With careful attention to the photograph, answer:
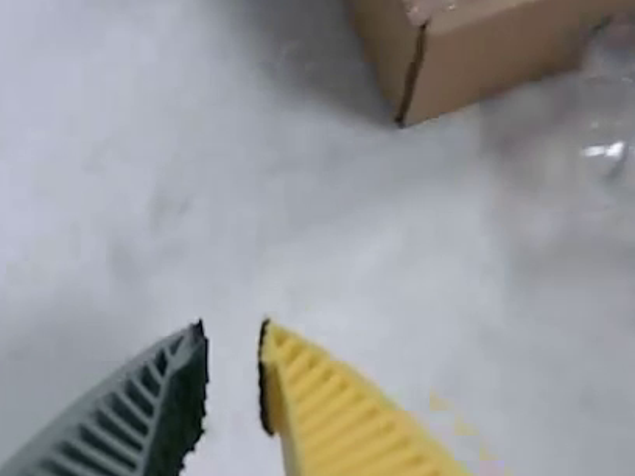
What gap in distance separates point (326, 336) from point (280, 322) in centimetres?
1.2

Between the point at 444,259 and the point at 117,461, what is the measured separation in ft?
0.384

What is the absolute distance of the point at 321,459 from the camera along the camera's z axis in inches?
3.85

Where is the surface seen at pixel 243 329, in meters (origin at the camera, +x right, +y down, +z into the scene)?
(-0.020, 0.024, 0.188)

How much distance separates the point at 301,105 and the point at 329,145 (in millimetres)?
15

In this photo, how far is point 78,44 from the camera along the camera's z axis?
20.5 cm

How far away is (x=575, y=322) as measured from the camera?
0.189 m

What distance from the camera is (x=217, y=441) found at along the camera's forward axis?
0.183 metres

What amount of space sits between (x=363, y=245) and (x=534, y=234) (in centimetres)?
4.5

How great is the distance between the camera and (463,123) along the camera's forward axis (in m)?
0.202

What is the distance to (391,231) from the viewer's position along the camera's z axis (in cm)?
19.2

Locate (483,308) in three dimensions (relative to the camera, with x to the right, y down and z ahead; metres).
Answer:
(0.043, 0.018, 0.189)

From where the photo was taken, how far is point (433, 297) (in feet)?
0.621

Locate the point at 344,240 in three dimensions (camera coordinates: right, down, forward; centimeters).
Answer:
(0.7, 0.1, 19.2)

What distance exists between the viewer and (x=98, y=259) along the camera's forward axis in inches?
7.48

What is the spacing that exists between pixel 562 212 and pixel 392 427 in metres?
0.112

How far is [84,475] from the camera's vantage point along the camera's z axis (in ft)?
0.294
